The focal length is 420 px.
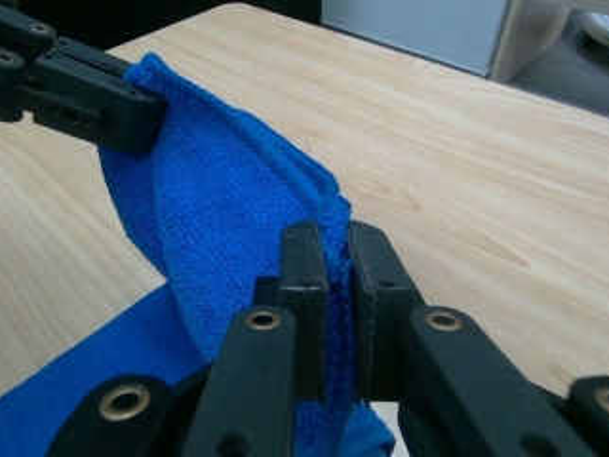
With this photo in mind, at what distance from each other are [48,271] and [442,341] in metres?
0.27

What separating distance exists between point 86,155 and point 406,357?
1.129 ft

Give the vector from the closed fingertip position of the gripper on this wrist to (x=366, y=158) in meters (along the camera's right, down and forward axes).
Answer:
(0.041, -0.060, 0.205)

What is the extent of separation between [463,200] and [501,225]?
1.16 inches

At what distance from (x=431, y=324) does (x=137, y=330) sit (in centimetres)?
19.0

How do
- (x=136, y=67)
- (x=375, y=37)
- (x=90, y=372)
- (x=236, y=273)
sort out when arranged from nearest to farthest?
(x=236, y=273) → (x=136, y=67) → (x=90, y=372) → (x=375, y=37)

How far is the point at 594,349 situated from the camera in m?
0.21

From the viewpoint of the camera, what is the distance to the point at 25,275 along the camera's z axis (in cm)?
25.5

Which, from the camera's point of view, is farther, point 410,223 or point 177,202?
point 410,223

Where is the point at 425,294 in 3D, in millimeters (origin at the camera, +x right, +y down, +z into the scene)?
(67, 37, 233)

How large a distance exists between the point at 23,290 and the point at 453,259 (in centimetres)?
26.1

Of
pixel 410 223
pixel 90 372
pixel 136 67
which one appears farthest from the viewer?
pixel 410 223

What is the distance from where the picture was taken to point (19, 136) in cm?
36.2

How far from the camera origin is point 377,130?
343 millimetres

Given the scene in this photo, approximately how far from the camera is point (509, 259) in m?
0.25

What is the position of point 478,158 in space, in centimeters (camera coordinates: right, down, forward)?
(13.0, -5.2, 31.1)

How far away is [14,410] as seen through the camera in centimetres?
19.1

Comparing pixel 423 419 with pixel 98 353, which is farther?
pixel 98 353

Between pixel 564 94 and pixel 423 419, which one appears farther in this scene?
pixel 564 94

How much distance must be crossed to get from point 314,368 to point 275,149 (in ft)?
0.21

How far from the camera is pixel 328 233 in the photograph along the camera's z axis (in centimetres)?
9.7

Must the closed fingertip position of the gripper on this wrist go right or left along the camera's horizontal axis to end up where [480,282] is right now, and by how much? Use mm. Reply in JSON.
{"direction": "right", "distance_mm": 94}

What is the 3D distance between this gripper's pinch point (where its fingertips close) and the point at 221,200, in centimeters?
3.3

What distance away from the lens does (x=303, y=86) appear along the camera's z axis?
0.40 m

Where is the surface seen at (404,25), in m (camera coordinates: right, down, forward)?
(0.367, -0.747, 1.524)

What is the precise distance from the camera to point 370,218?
0.27 metres

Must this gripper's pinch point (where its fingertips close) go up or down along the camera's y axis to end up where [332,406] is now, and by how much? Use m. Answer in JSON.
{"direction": "down", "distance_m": 0.030}
